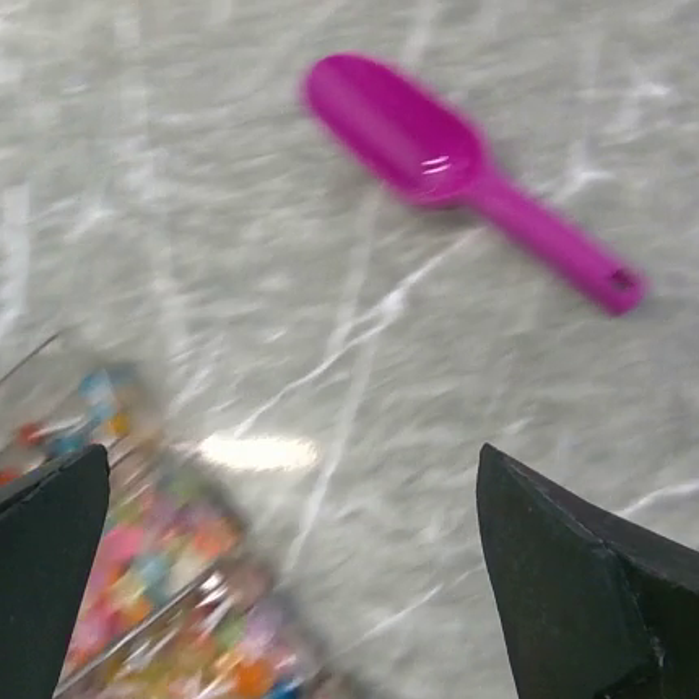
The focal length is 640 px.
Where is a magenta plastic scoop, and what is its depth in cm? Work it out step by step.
Pixel: (413, 142)
Edges: (315, 64), (625, 312)
Size in pixels = √((625 − 315)² + (312 − 64)²) = 397 px
Physical size ≈ 22.9 cm
Distance from the camera = focal length × physical size ÷ size in pixels = 640 × 22.9 ÷ 397 = 36.9 cm
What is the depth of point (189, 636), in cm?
36.2
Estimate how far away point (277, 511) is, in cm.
38.3
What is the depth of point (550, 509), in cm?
10.3
